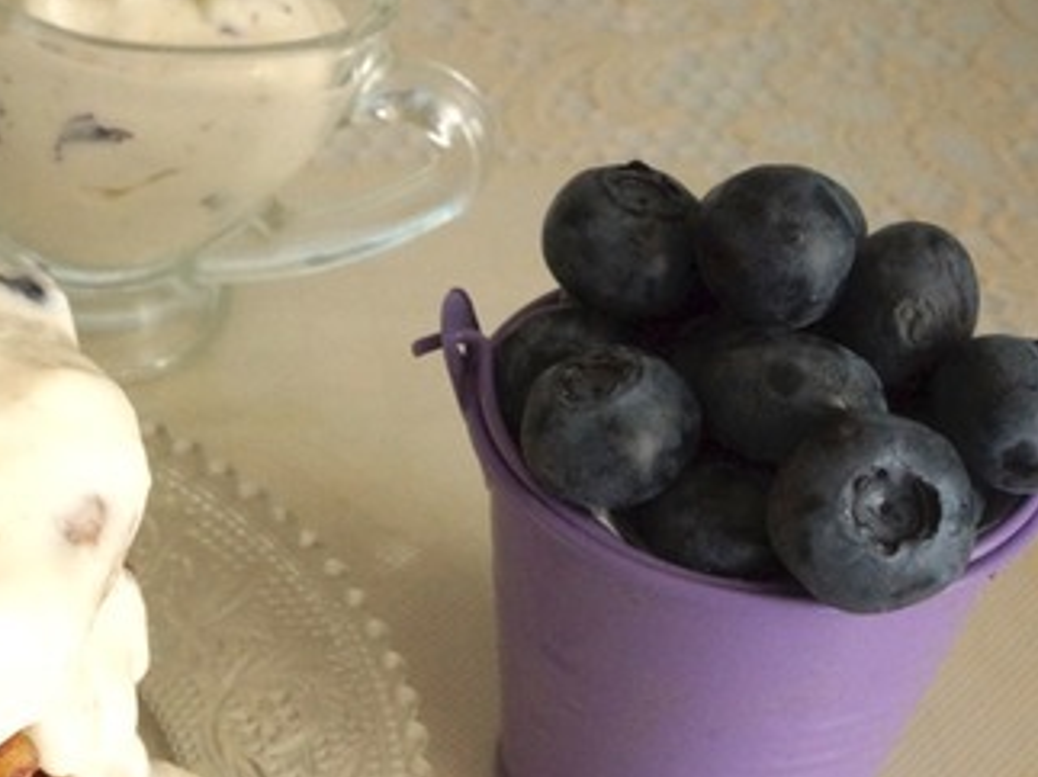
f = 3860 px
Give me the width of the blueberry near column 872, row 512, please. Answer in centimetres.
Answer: 1.8 centimetres.
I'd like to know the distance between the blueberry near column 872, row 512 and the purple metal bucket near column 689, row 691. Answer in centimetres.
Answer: 3.2 centimetres.
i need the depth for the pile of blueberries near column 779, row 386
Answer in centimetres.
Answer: 33.6 centimetres.
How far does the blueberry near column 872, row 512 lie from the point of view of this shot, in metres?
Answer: 0.328 metres.
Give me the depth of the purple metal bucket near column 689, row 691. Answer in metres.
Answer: 0.354 metres.
